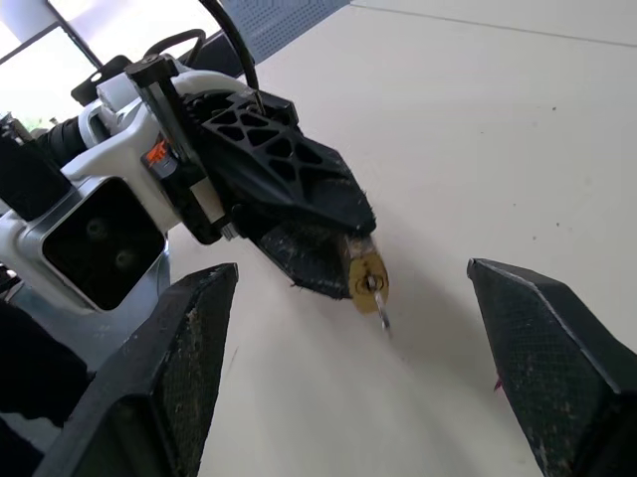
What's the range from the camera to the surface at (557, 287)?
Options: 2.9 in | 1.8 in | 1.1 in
2.9 in
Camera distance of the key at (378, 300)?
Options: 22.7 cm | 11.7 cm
11.7 cm
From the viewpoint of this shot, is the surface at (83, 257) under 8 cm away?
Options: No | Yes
No
